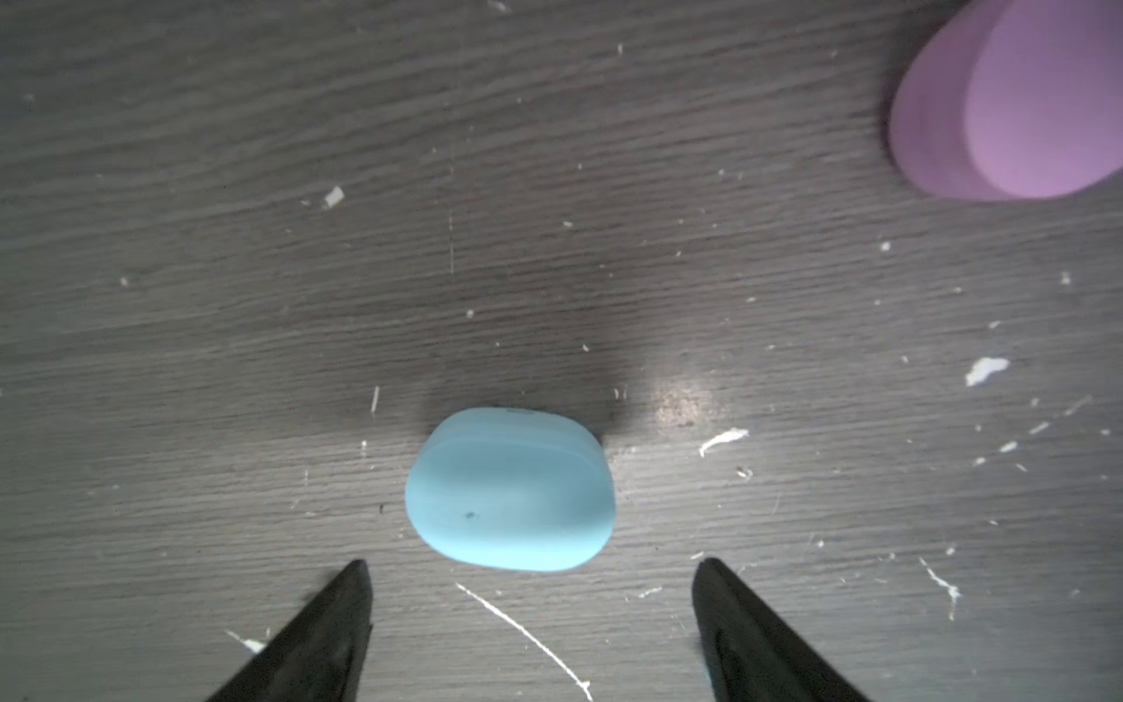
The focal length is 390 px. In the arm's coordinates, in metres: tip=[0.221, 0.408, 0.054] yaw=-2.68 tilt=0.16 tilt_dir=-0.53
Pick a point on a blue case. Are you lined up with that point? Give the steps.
Blue case: at (509, 489)
Spot straight below the gripper: (548, 537)
Offset right in the image ≈ -0.010 m
Offset up in the image ≈ 0.013 m
Image right, in the arm's axes = (cos(yaw), sin(yaw)) = (cos(-2.68), sin(-2.68)) = (-0.895, -0.445)
Image up, in the arm's axes = (-sin(yaw), cos(yaw)) = (0.445, -0.895)
Move = offset right × image right + offset up × image up = -0.010 × (-0.895, -0.445) + 0.013 × (0.445, -0.895) = (0.015, -0.007) m
Goal = tip + move = (0.221, 0.408) + (0.015, -0.007) = (0.236, 0.401) m
Length of the move = √(0.015² + (-0.007)²) = 0.017 m
Lined up (within 0.02 m)? 0.017 < 0.02, so yes
